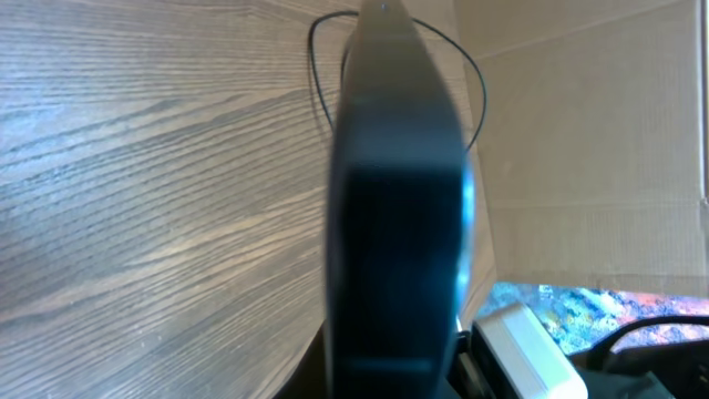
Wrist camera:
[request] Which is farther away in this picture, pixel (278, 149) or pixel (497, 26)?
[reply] Pixel (497, 26)
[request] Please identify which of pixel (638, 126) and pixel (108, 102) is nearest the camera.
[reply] Pixel (108, 102)
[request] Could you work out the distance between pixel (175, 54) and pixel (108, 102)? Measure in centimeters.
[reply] Approx. 7.6 centimetres
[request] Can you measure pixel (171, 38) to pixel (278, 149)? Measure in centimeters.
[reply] Approx. 14.5 centimetres
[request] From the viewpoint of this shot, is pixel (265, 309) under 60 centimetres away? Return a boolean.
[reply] True
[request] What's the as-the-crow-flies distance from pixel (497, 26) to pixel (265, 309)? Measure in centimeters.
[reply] Approx. 80.8 centimetres
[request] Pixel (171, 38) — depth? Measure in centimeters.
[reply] Approx. 31.4 centimetres
